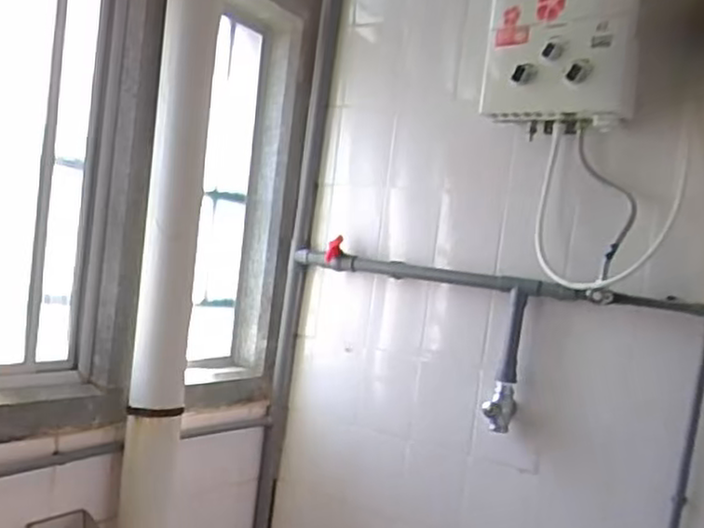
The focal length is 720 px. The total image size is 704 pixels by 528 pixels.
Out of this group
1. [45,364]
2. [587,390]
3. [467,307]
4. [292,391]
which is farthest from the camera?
[292,391]

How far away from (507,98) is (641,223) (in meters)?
0.379

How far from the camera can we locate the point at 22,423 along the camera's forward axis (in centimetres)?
127.4

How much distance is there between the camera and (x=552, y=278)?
5.174 ft

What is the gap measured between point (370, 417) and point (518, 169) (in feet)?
2.313

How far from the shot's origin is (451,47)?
1.765m

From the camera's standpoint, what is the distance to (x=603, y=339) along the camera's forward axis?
1467mm

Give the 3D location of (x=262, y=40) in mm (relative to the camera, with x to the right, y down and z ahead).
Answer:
(-240, -582, 1910)

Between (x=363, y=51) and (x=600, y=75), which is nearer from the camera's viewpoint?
(x=600, y=75)

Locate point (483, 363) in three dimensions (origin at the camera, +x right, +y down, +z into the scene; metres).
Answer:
(0.295, 0.229, 1.669)

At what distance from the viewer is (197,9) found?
4.559ft

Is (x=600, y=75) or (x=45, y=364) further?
(x=600, y=75)

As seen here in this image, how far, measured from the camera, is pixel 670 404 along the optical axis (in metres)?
1.439

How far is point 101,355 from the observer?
1.441 metres

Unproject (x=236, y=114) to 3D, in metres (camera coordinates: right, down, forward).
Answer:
(-0.310, -0.394, 1.907)

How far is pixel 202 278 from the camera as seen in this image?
1820mm

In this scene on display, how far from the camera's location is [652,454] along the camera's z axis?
1.438m

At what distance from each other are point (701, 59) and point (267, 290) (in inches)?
42.52

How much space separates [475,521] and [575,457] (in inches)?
11.81

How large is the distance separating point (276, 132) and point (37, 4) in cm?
75.9

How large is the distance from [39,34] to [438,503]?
1332 millimetres

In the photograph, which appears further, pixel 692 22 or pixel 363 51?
pixel 363 51

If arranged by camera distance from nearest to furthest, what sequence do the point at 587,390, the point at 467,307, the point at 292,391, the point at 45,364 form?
the point at 45,364 < the point at 587,390 < the point at 467,307 < the point at 292,391
